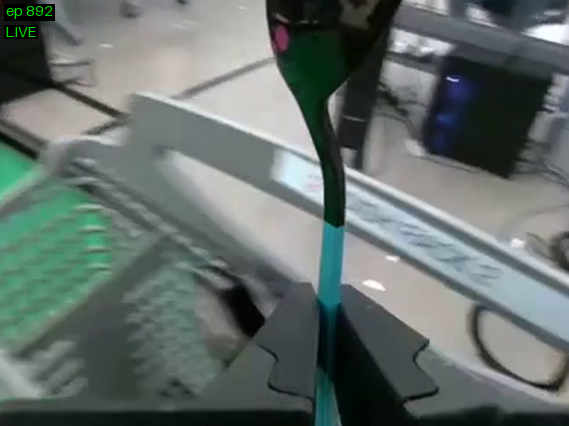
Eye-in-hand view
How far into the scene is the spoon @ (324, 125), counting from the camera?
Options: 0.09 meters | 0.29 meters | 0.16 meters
0.09 meters
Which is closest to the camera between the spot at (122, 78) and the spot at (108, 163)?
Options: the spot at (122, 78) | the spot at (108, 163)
the spot at (108, 163)
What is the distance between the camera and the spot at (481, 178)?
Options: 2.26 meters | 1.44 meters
2.26 meters
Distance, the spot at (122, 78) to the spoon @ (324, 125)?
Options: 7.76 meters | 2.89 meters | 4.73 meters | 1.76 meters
2.89 meters
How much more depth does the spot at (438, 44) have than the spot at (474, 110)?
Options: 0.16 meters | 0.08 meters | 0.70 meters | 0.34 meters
0.34 meters
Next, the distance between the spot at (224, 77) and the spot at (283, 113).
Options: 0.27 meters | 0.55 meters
0.55 meters
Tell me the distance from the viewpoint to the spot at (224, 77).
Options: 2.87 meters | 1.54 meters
2.87 meters
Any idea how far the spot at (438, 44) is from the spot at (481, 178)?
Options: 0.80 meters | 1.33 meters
0.80 meters
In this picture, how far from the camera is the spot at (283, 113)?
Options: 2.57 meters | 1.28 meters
2.57 meters
